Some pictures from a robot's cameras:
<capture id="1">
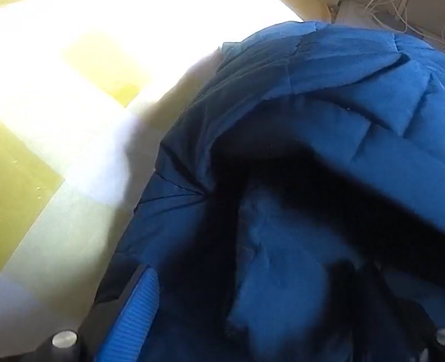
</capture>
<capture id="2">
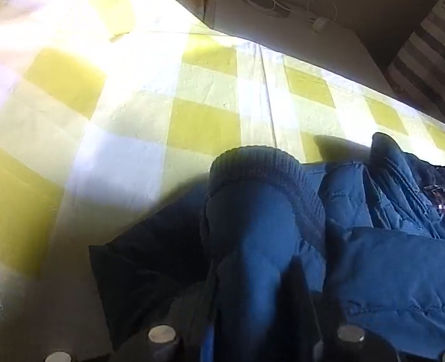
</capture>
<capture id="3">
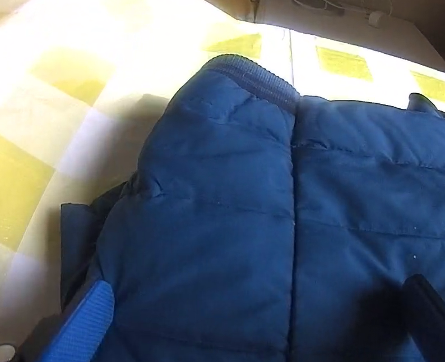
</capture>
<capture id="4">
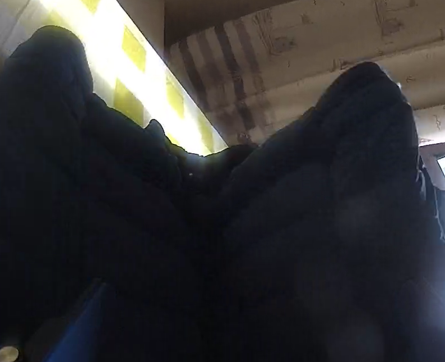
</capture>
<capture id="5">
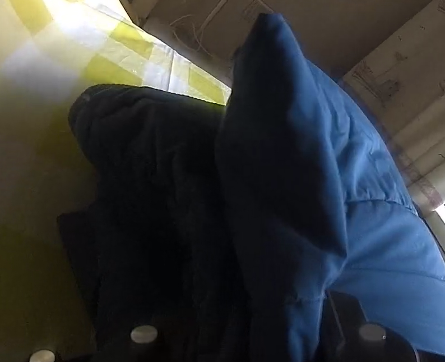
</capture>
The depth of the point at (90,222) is 6.5 inches.
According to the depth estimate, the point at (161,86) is 14.1 inches from the camera.
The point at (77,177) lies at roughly 7.8 inches from the camera.
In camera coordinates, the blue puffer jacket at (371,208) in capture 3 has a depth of 4.8 inches.
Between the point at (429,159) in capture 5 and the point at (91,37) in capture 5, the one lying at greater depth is the point at (429,159) in capture 5.
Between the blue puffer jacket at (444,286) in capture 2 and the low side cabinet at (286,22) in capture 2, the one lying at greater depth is the low side cabinet.
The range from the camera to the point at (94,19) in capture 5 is 13.7 inches.
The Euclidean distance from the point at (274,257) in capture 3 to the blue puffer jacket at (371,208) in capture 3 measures 1.8 inches.
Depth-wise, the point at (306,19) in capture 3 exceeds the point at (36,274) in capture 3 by 24.4 inches.
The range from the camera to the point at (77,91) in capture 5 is 9.9 inches.
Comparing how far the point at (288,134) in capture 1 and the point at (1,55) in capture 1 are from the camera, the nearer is the point at (288,134) in capture 1.
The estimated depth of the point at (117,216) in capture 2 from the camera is 7.4 inches.
